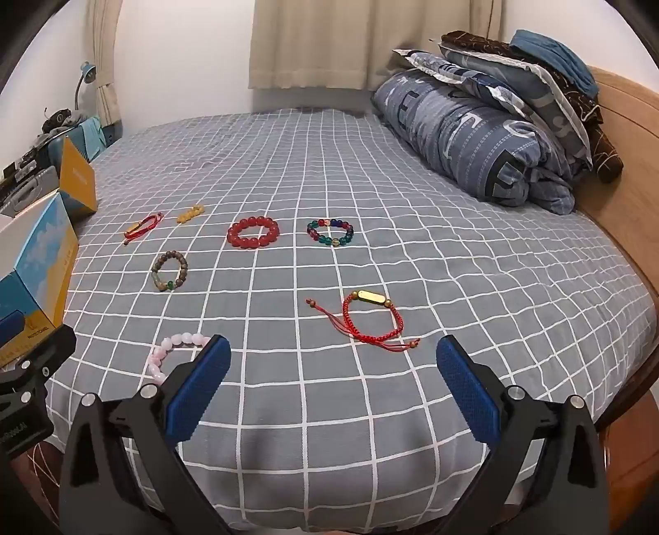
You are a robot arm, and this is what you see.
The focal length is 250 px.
Depth-wise, the spot at pixel <465, 96> or the spot at pixel <302, 287>: which comes first?
=> The spot at pixel <302, 287>.
Which is further into the scene, the spot at pixel <411, 217> or the spot at pixel <134, 382>?
=> The spot at pixel <411, 217>.
For this image, determine the depth of the spot at pixel <381, 140>. In centimetres, please.
=> About 87.0 cm.
how far away is the spot at pixel <454, 354> from the camera in this shot
In centimetres, please.
=> About 9.4 cm.
Could you estimate how far the spot at pixel <337, 340> is from the camera? In centimetres, please.
=> About 22.7 cm.
Distance, the spot at pixel <134, 382> to the spot at pixel <411, 217>? In centimetres, please.
=> About 43.3 cm.
Estimate how far the spot at pixel <465, 96> lies from the spot at pixel <381, 140> in the physical scene. In centimetres, please.
=> About 38.9 cm.
